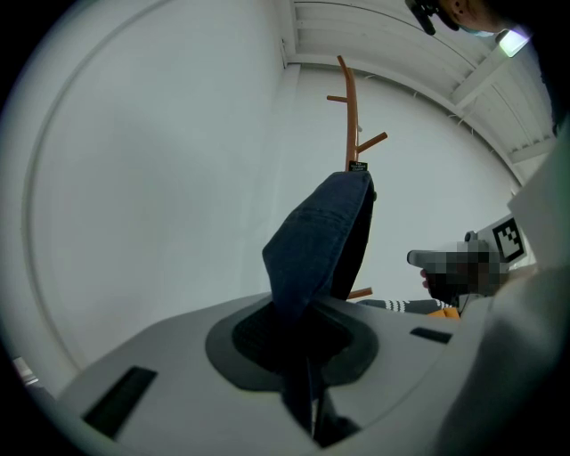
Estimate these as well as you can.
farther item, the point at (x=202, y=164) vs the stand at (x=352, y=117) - The point at (x=202, y=164)
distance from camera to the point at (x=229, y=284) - 28.8in
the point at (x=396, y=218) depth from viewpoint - 30.9in
